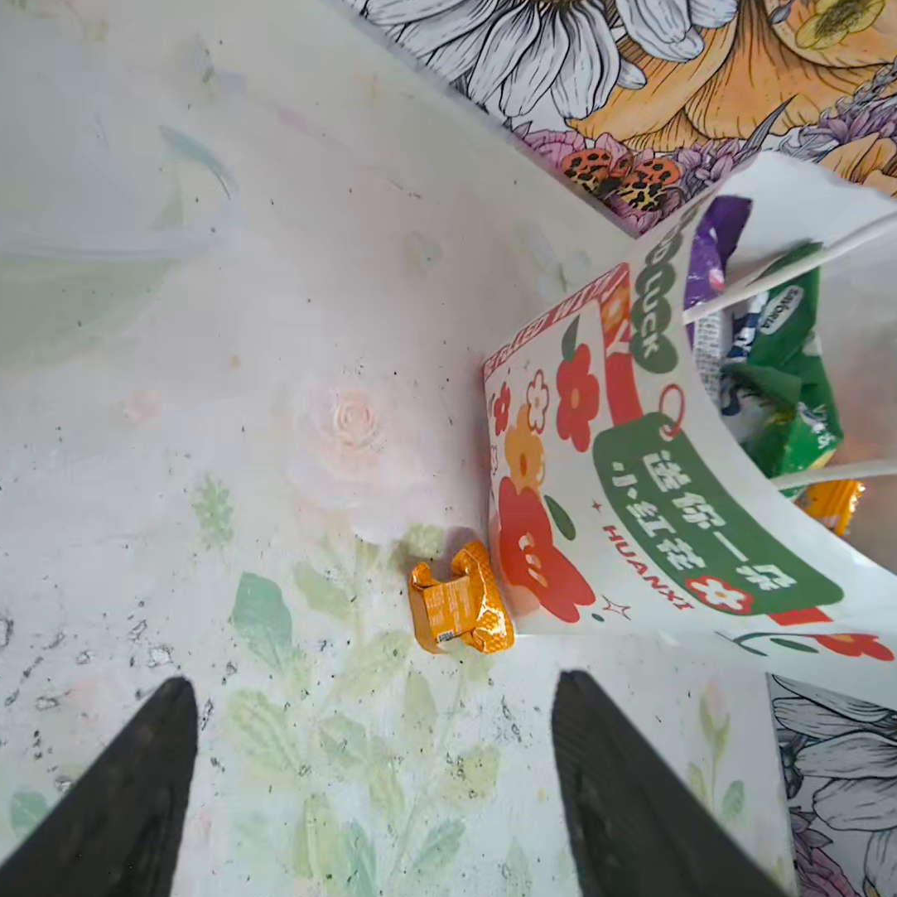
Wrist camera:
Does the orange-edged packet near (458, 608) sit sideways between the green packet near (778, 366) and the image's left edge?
Yes
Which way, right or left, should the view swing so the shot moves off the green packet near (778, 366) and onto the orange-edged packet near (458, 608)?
Left
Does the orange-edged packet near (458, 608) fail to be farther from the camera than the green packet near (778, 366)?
No
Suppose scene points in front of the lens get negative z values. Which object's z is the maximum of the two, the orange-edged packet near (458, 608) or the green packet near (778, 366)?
The green packet
